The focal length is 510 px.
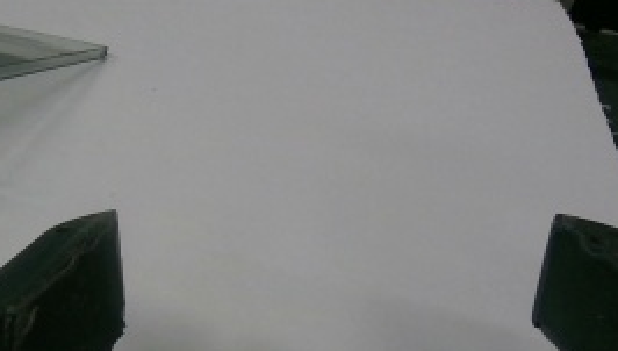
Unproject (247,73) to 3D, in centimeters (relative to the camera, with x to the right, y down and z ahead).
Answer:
(-3.1, -5.1, 25.6)

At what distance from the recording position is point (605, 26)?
6.938 ft

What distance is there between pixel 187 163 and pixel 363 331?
0.314 feet

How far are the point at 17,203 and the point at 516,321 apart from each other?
6.68 inches

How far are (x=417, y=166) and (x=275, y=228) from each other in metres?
0.070

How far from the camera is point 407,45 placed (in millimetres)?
300

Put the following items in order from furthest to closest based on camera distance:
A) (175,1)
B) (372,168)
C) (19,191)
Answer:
(175,1) → (372,168) → (19,191)

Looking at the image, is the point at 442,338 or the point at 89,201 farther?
the point at 89,201

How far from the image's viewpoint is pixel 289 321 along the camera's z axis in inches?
5.72

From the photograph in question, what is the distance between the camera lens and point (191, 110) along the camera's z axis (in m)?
0.225

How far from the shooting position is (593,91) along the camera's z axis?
27.7 cm

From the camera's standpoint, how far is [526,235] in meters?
0.185

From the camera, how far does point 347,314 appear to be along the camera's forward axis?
15.0cm

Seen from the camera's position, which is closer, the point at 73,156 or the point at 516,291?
the point at 516,291

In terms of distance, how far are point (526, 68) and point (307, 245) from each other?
7.45 inches

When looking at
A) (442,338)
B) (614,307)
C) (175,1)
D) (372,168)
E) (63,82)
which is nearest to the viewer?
(614,307)

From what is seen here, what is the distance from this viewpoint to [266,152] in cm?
20.7

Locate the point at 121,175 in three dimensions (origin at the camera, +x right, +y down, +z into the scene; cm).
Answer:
(-7.1, 0.0, 18.6)

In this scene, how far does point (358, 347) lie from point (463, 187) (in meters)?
0.090

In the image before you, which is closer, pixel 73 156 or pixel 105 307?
pixel 105 307

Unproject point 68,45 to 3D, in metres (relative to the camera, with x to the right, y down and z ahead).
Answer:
(-0.125, -0.068, 0.260)

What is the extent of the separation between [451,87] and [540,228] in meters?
0.101

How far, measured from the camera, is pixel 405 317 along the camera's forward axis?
0.496ft
